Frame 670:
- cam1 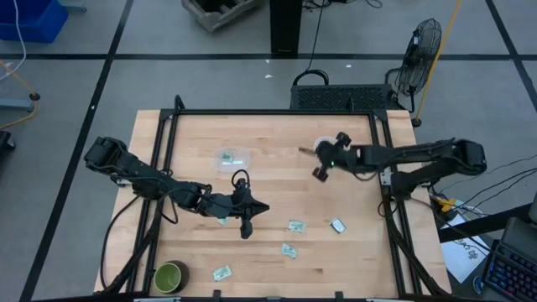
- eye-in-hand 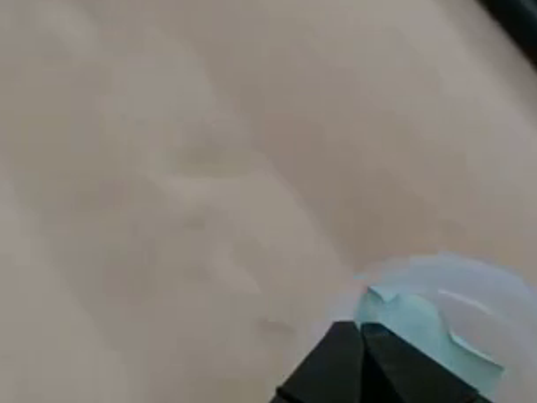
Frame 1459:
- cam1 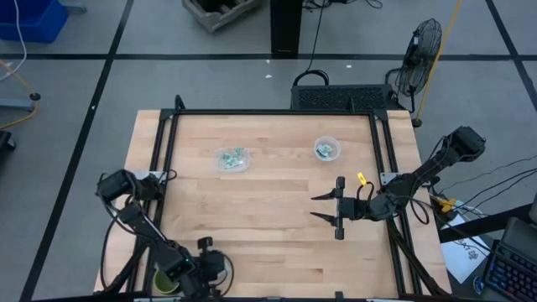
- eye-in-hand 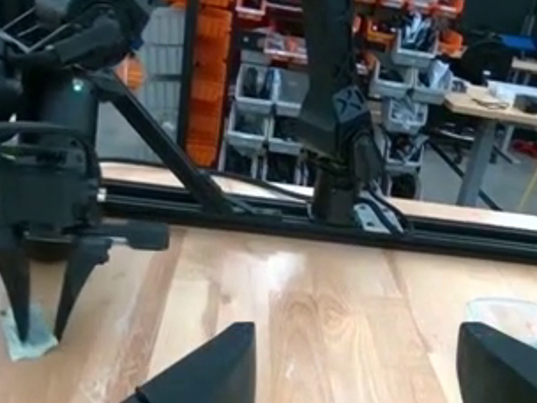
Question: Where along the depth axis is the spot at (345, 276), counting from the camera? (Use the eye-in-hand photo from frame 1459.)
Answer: 609 mm or so.

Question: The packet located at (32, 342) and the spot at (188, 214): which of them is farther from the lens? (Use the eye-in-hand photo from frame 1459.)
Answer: The spot at (188, 214) is more distant.

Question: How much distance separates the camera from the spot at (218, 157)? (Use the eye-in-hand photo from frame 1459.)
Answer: Roughly 2475 mm from the viewpoint.

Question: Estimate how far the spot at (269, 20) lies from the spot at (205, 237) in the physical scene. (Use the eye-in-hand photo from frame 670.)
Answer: It comes to 113 mm.

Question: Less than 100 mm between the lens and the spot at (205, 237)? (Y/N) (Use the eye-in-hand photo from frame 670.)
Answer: N

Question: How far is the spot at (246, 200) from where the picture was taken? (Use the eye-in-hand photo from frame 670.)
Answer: Somewhere near 229 mm.

